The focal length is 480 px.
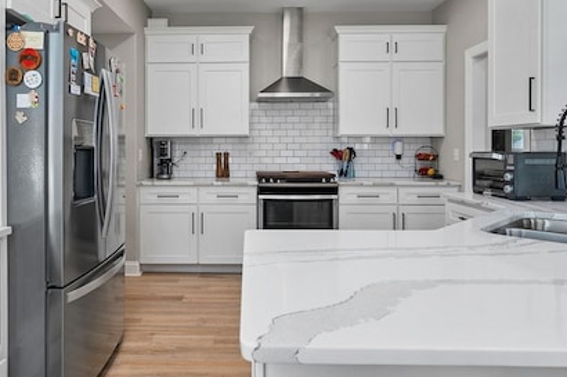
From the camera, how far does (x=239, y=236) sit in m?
4.65

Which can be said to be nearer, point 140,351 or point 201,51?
point 140,351

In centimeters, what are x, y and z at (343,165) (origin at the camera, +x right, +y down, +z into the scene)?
(62, -26, 520)

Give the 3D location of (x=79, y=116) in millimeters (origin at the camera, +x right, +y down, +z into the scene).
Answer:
(-941, -330, 2122)

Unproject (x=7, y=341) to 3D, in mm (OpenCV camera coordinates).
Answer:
(-1164, 648, 1979)

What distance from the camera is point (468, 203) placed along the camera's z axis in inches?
135

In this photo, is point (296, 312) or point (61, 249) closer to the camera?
point (296, 312)

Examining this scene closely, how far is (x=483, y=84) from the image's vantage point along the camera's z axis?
173 inches

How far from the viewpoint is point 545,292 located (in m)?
1.11

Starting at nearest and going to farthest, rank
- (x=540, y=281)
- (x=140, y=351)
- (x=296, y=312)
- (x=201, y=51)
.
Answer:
(x=296, y=312), (x=540, y=281), (x=140, y=351), (x=201, y=51)

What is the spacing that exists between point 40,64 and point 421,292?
175 centimetres

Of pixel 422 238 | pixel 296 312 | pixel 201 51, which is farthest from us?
pixel 201 51

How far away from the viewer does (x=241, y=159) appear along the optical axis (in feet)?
16.9

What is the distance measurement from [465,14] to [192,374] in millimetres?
3797

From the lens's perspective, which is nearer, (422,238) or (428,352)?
(428,352)

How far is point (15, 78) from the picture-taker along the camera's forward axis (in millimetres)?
1933

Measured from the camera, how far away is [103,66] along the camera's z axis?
7.94 ft

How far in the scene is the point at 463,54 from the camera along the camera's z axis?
448cm

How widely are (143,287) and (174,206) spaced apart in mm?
825

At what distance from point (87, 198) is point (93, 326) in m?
0.66

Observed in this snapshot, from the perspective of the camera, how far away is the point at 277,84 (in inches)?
189

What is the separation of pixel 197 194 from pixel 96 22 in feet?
5.93

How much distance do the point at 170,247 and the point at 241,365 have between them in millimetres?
2107
